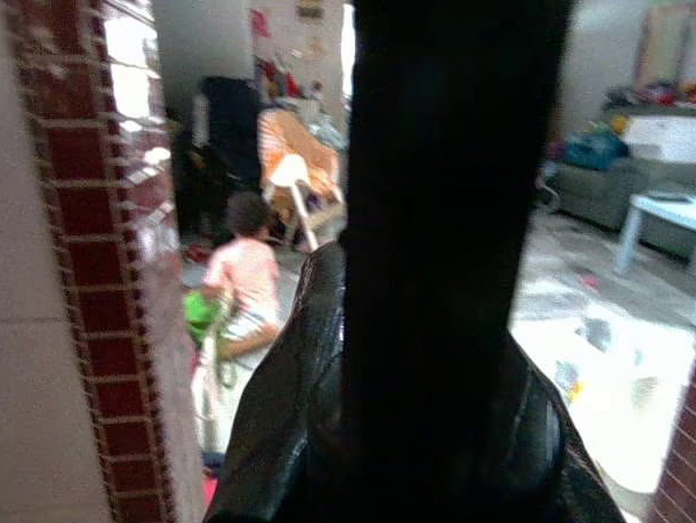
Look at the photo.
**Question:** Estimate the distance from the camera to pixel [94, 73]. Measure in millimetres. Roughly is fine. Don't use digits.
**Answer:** four hundred eleven millimetres

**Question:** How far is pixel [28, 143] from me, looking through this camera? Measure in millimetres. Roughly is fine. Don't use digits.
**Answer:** four hundred twenty-seven millimetres

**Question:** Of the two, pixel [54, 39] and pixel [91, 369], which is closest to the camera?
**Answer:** pixel [54, 39]

